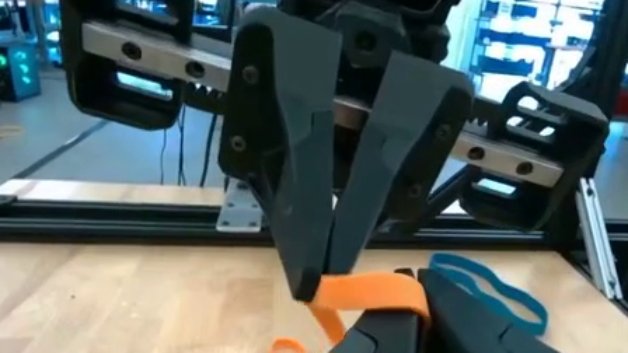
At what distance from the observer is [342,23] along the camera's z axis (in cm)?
15.6

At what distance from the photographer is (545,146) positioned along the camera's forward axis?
0.545 ft

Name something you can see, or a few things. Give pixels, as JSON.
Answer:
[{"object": "orange band", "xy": [369, 292]}]

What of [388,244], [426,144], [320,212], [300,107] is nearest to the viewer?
[320,212]

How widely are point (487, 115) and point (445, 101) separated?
0.033 m

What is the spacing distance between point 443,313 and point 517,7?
477.7cm

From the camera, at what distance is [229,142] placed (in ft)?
0.508

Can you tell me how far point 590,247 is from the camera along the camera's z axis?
19.92 inches

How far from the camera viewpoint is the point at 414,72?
13.5 centimetres

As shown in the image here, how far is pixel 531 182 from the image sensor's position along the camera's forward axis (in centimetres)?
17.6

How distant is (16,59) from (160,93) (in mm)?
4962

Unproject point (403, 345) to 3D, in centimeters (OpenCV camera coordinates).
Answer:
(1.3, 2.5, 6.5)

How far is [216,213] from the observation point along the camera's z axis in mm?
577

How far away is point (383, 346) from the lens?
2.57 inches

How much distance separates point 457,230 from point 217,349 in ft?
1.107

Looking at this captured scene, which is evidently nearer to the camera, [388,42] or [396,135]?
[396,135]

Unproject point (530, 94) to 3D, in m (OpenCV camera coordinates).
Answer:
(0.078, -0.030, 0.156)

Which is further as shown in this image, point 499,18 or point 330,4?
point 499,18
